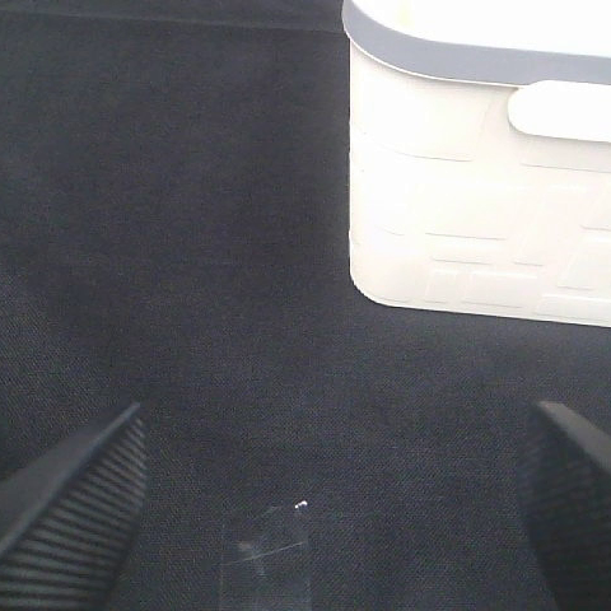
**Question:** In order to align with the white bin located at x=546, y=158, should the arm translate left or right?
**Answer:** right

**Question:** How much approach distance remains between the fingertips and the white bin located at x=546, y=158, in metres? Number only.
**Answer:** 0.219

